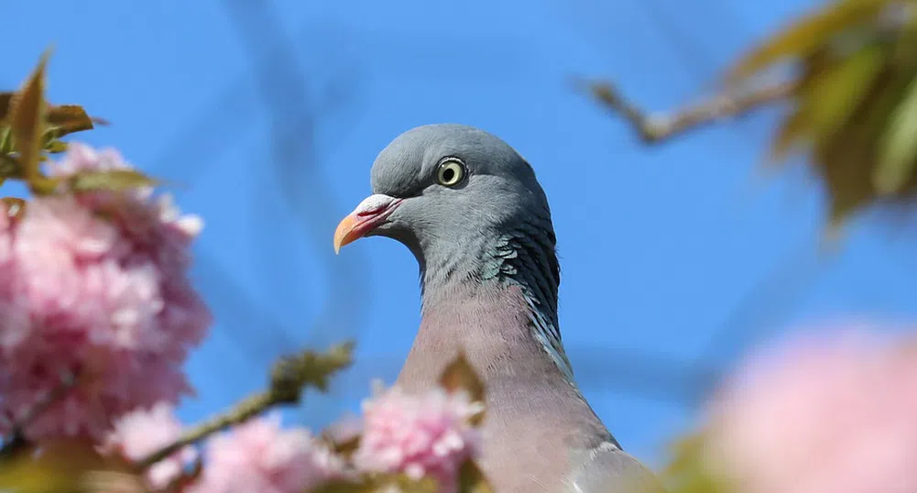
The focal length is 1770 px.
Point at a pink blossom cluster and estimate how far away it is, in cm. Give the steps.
Position in the image: (149, 441)
Edge pixels: (120, 418), (184, 467)
Apparent size = sqrt((184 - 120)**2 + (467 - 418)**2) = 81 px
Actual size ~ 2.2 cm
Depth = focal length * actual size / apparent size = 1770 * 2.2 / 81 = 48.1 cm
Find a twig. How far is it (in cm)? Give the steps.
Position in the image: (274, 396)
Edge pixels: (138, 465), (353, 345)
Apparent size = sqrt((353 - 138)**2 + (465 - 345)**2) = 246 px
Actual size ~ 6.7 cm
Depth = focal length * actual size / apparent size = 1770 * 6.7 / 246 = 48.2 cm
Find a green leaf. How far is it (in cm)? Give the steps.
Position in the image: (29, 120)
Edge pixels: (29, 183), (45, 51)
Apparent size = sqrt((45 - 29)**2 + (183 - 51)**2) = 133 px
Actual size ~ 3.8 cm
Depth = focal length * actual size / apparent size = 1770 * 3.8 / 133 = 50.6 cm
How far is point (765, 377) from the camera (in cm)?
42.1
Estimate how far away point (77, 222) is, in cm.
49.5
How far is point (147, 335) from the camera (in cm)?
48.9
